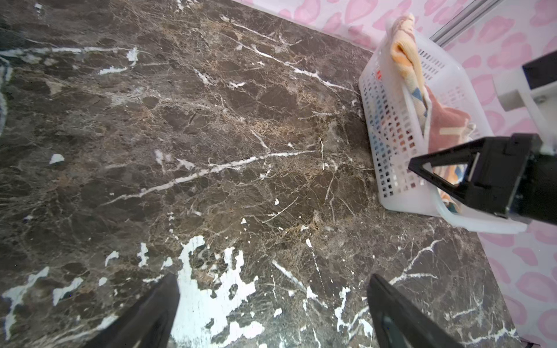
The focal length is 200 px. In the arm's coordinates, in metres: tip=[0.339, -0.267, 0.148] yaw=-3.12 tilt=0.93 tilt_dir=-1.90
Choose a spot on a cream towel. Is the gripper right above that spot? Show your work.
Cream towel: pixel (404, 51)
Going straight down, the gripper lands at: (215, 272)
Gap right in the picture ≈ 0.220 m
Gap up in the picture ≈ 0.273 m
Picture right, in the arm's axes = (cos(yaw), sin(yaw)) = (cos(-3.12), sin(-3.12)) = (-1.000, -0.022)
Picture up, in the arm's axes = (-sin(yaw), cos(yaw)) = (0.022, -1.000)
Move = gap right * picture right + gap up * picture up = 0.220 * (-1.000, -0.022) + 0.273 * (0.022, -1.000) = (-0.214, -0.278) m
Goal = tip + move = (0.339, -0.267) + (-0.214, -0.278) = (0.125, -0.545) m
Length of the move = sqrt((-0.214)^2 + (-0.278)^2) = 0.351 m
Lined up (within 0.02 m)? 0.351 >= 0.02, so no
